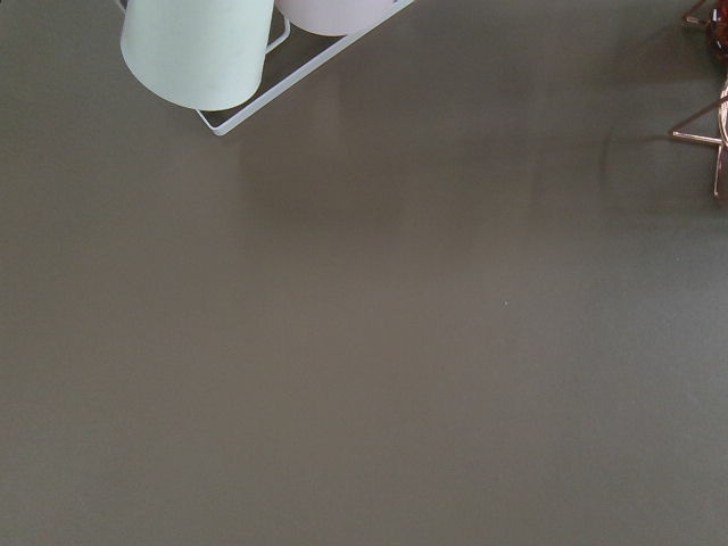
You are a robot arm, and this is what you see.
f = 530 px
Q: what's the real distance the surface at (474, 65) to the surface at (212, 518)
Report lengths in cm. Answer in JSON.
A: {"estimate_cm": 37.8}
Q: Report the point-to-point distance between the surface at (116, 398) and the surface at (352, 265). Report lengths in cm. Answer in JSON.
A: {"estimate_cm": 18.9}
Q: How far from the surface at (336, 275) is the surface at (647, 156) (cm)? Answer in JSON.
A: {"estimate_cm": 25.2}
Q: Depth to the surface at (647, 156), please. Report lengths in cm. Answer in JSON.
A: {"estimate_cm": 40.0}
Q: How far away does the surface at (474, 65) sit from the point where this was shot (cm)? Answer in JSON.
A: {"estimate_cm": 39.9}
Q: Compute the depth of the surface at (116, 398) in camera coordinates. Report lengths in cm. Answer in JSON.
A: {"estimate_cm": 36.8}
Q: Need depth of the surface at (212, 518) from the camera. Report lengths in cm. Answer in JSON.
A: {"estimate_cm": 36.6}
